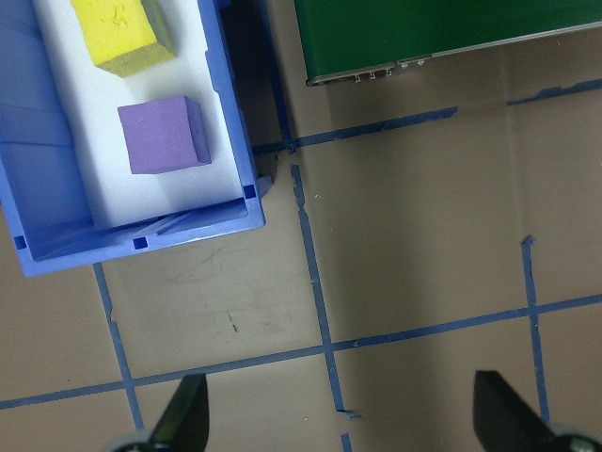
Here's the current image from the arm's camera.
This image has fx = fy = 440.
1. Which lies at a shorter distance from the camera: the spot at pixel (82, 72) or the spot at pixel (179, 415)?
The spot at pixel (179, 415).
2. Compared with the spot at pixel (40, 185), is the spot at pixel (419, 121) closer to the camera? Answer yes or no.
No.
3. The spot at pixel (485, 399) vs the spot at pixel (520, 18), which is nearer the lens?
The spot at pixel (485, 399).
